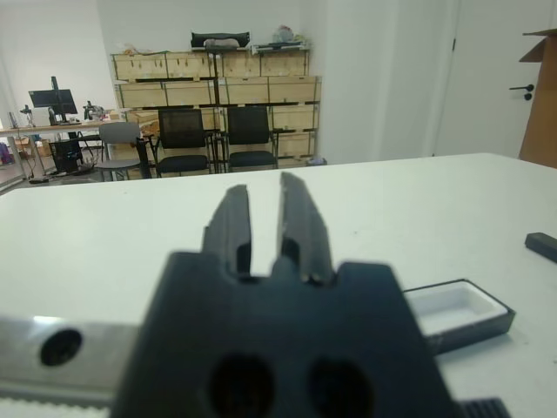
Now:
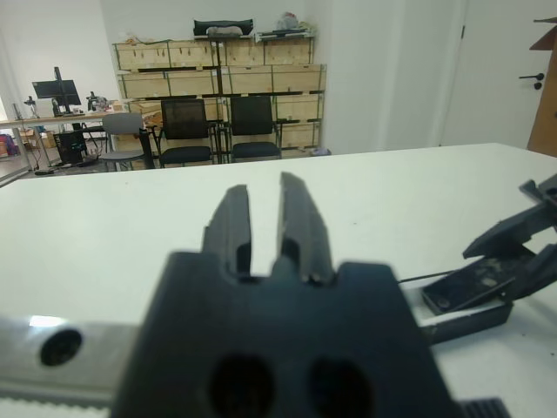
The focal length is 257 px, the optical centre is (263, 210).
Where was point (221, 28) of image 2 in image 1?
[218, 40]
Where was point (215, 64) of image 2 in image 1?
[212, 74]
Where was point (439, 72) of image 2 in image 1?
[431, 84]
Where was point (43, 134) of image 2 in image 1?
[39, 143]
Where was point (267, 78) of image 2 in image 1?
[263, 89]
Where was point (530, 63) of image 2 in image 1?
[519, 74]
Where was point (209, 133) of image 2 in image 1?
[206, 142]
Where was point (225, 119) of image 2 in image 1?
[222, 129]
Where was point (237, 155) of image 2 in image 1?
[233, 164]
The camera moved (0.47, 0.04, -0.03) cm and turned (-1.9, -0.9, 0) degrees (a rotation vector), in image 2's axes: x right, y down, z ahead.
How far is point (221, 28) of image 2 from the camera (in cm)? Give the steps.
Match in image 1: (218, 40)
Lens distortion: small
With the camera's turn undone = (218, 40) rotated by (1.9, 0.9, 0) degrees = (221, 28)
Parallax in x = 221 - 221 = 0 px, too small to triangulate
Estimated depth ≈ 250.9 cm
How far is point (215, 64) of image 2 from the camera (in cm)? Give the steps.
Match in image 1: (212, 74)
Lens distortion: small
With the camera's turn undone = (212, 74) rotated by (1.9, 0.9, 0) degrees = (215, 63)
Parallax in y = 63 - 64 = -1 px, too small to triangulate
Estimated depth ≈ 260.5 cm
